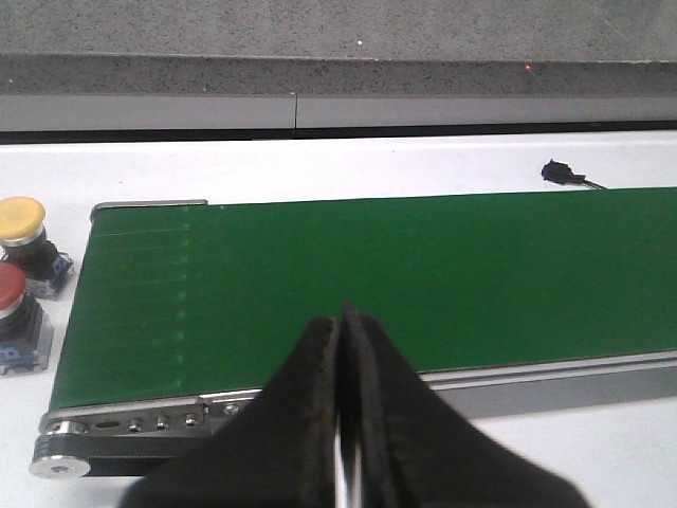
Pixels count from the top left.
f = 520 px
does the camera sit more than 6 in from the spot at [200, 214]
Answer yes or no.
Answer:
Yes.
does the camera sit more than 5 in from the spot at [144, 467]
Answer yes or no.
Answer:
Yes.
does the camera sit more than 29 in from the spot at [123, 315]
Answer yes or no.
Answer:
No.
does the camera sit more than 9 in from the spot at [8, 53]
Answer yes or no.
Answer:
Yes.
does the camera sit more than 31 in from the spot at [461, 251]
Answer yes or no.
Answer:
No.
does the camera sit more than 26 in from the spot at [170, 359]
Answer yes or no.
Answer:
No.
